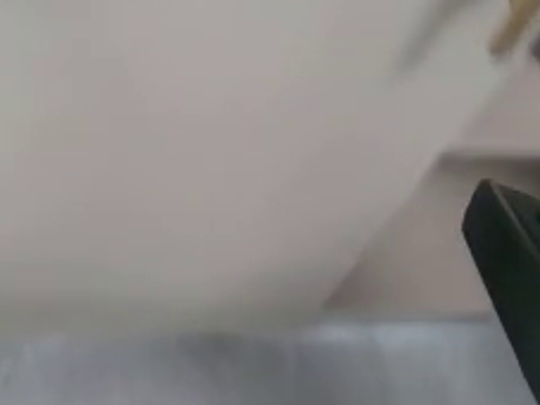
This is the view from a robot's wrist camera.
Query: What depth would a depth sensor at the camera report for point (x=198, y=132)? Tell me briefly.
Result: The distance from the camera to point (x=198, y=132) is 17.8 inches.
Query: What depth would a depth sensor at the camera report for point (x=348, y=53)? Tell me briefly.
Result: The distance from the camera to point (x=348, y=53) is 16.2 inches.
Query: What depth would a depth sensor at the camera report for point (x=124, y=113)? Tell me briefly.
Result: The distance from the camera to point (x=124, y=113) is 16.7 inches.
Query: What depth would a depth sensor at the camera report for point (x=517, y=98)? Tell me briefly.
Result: The distance from the camera to point (x=517, y=98) is 22.5 inches.
